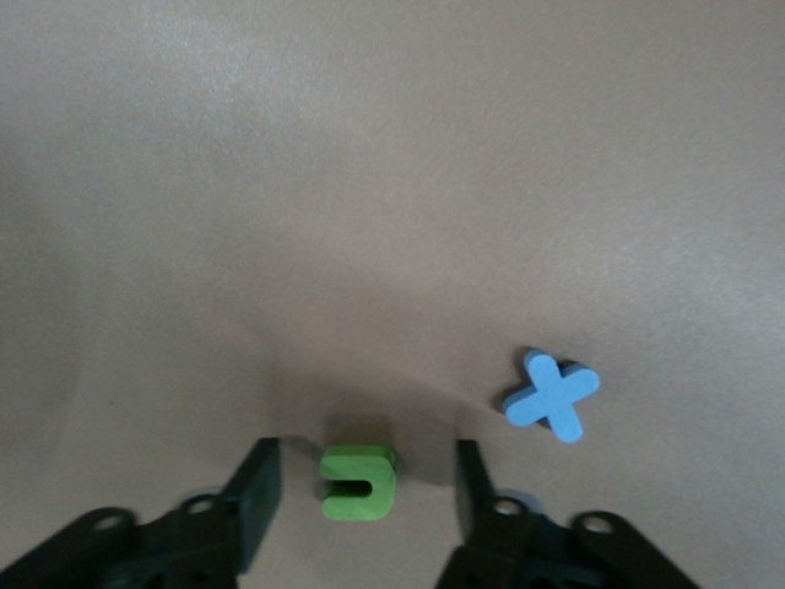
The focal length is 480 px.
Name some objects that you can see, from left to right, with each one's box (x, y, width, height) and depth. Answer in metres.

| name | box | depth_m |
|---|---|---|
| green foam letter | [320, 445, 76, 77] | 0.154 |
| blue foam letter x | [503, 350, 97, 93] | 0.146 |

